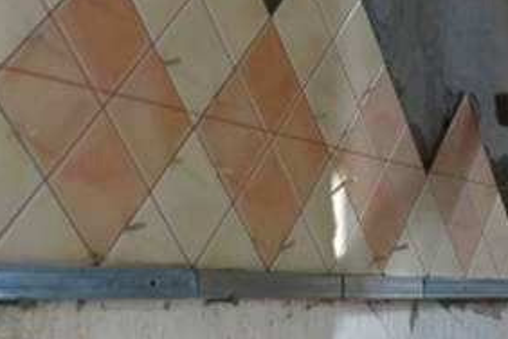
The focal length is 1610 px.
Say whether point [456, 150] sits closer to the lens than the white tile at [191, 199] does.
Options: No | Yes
No
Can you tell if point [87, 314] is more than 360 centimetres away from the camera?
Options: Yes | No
No
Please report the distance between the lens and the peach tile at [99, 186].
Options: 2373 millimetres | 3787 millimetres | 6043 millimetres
2373 millimetres
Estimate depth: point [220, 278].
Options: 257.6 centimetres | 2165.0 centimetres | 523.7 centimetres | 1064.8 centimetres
257.6 centimetres
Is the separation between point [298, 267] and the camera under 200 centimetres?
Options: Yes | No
No
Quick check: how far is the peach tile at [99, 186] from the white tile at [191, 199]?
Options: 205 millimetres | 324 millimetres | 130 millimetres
205 millimetres
